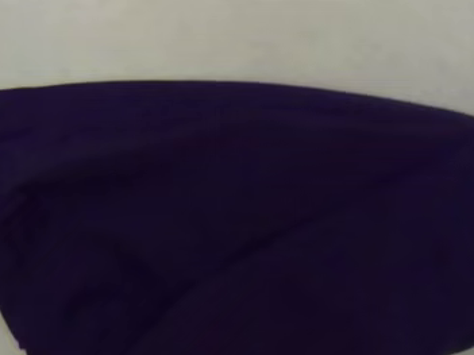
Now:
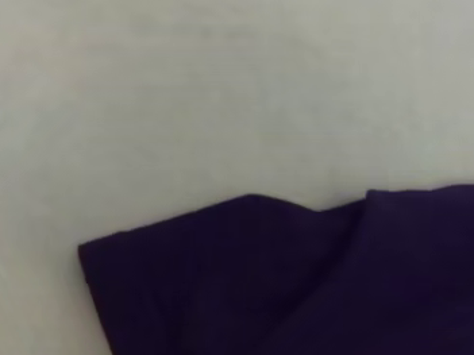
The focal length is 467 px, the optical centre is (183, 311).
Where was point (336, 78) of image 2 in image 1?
out of view
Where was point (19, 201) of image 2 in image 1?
out of view
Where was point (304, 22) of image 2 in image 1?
out of view
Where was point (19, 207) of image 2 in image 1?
out of view
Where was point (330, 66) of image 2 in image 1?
out of view
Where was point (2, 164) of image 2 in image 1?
out of view
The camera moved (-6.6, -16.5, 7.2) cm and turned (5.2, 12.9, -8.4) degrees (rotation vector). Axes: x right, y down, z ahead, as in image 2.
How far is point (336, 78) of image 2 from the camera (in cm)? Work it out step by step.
In image 1: out of view, so can't triangulate
Depth ≈ 19.9 cm
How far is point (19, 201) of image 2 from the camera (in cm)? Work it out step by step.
In image 1: out of view, so can't triangulate
Depth ≈ 17.1 cm
